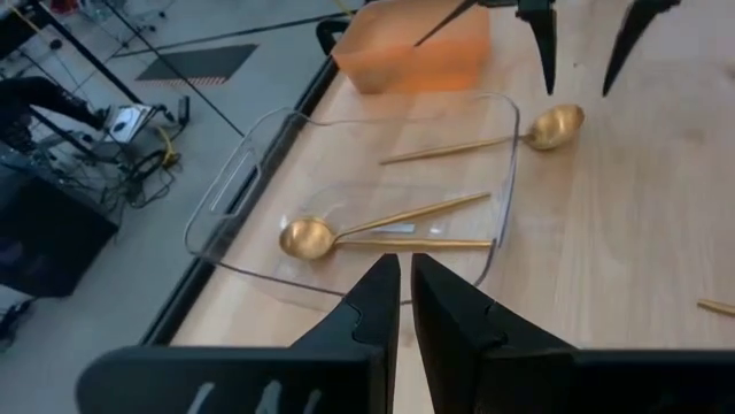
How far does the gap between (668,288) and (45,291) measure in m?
2.477

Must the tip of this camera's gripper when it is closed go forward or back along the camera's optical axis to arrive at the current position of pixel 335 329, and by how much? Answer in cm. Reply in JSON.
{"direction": "back", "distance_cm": 4.8}

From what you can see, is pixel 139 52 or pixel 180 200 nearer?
pixel 180 200

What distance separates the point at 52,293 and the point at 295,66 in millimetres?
1914

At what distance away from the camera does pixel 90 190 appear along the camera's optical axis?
2.368m

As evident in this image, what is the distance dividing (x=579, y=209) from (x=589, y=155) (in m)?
0.061

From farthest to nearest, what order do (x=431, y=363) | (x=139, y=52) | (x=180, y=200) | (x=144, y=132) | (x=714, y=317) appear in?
(x=139, y=52), (x=144, y=132), (x=180, y=200), (x=714, y=317), (x=431, y=363)

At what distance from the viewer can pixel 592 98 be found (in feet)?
1.219

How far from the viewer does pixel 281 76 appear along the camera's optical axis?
8.219ft

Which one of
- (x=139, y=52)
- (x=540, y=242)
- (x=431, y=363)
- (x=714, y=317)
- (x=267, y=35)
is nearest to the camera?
(x=431, y=363)

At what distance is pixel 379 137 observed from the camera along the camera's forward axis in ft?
1.498

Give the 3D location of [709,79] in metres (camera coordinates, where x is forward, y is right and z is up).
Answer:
(0.334, 0.308, 0.118)

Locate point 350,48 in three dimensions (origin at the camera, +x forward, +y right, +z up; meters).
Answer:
(0.516, -0.027, 0.225)

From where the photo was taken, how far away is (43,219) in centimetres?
180.6

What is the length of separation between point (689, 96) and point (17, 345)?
2.658 m

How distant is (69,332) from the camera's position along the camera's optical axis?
176.2 centimetres

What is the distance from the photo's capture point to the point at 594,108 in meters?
0.363

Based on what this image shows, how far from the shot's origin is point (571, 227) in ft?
0.991

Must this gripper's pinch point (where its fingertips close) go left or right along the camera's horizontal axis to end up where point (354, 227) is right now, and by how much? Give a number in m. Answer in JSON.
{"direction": "left", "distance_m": 0.027}

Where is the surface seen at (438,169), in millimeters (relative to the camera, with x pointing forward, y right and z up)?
(391, 71, 43)

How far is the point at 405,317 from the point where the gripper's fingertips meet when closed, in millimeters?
212

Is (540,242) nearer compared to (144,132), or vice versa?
(540,242)

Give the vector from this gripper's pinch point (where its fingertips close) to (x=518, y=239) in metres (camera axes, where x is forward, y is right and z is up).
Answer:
(0.203, 0.115, -0.006)

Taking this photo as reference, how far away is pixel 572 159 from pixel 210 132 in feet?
8.022

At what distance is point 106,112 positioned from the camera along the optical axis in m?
2.804

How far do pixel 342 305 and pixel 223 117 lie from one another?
2625 millimetres

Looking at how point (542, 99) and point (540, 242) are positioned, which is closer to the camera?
point (540, 242)
